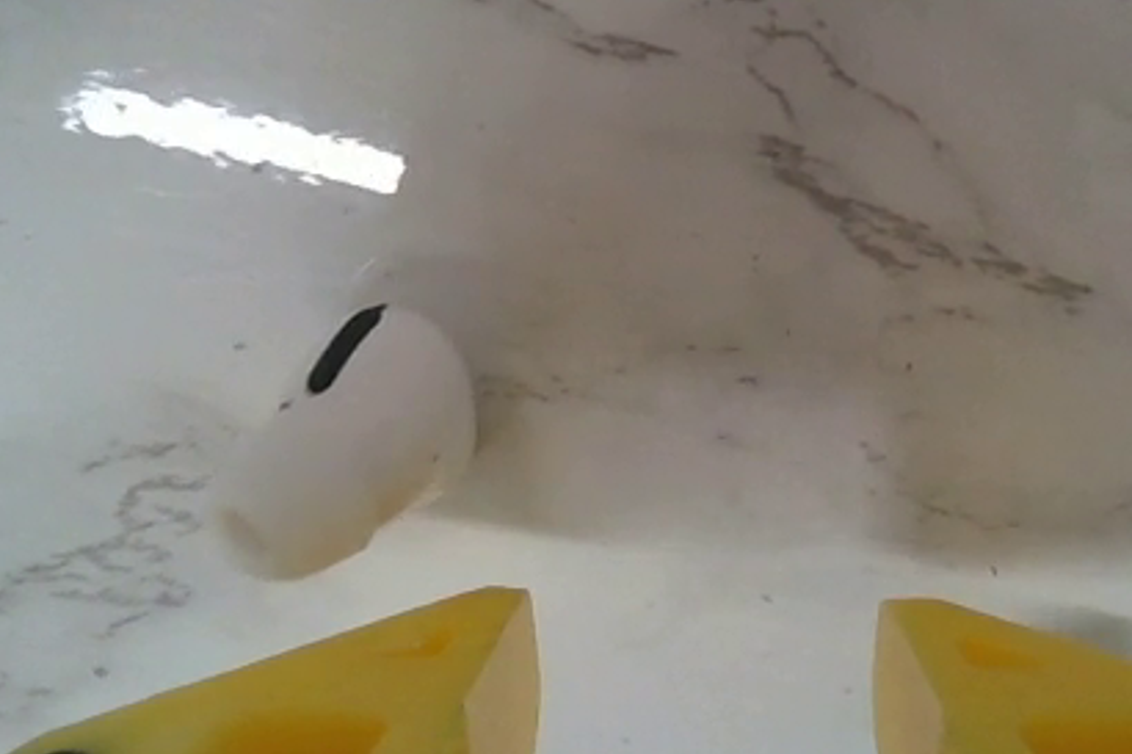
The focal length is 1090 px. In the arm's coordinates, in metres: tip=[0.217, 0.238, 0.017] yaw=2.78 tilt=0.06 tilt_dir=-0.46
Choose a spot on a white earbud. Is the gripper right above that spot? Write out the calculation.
White earbud: at (374, 437)
Spot straight below the gripper: (713, 551)
Gap right in the picture ≈ -0.026 m
Gap up in the picture ≈ 0.019 m
Picture right, in the arm's axes = (cos(yaw), sin(yaw)) = (cos(2.78), sin(2.78)) = (-0.935, 0.354)
Picture up, in the arm's axes = (-sin(yaw), cos(yaw)) = (-0.354, -0.935)
Move = gap right × picture right + gap up × picture up = -0.026 × (-0.935, 0.354) + 0.019 × (-0.354, -0.935) = (0.018, -0.027) m
Goal = tip + move = (0.217, 0.238) + (0.018, -0.027) = (0.235, 0.211) m
Length of the move = √(0.018² + (-0.027)²) = 0.032 m
Lined up (within 0.02 m)? 0.032 ≥ 0.02, so no
